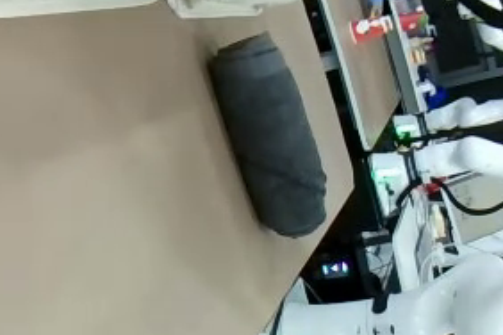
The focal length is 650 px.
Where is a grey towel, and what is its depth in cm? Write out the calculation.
Position in the image: (270, 130)
Endpoints: (239, 42), (303, 235)
Size in the image = √((303 − 239)² + (235 − 42)²) = 203 px
Physical size ≈ 20.6 cm
Depth = focal length × physical size / size in the image = 650 × 20.6 / 203 = 66.0 cm
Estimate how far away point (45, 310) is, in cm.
36.3
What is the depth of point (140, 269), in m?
0.461
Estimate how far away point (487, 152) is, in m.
1.945
